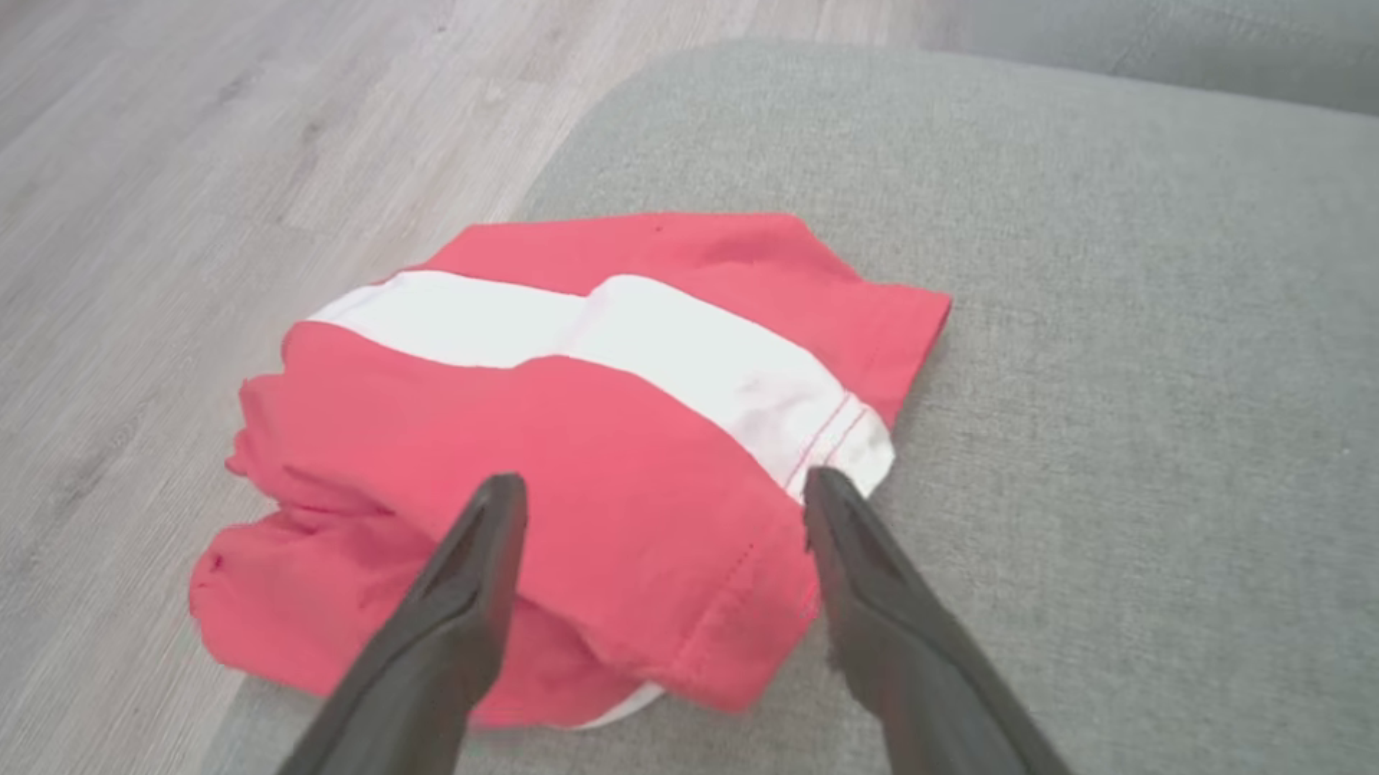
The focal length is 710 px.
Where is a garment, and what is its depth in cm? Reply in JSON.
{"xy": [604, 459], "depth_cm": 14.9}
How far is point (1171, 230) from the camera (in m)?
0.23
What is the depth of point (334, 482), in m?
0.17
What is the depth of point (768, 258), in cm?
21.3
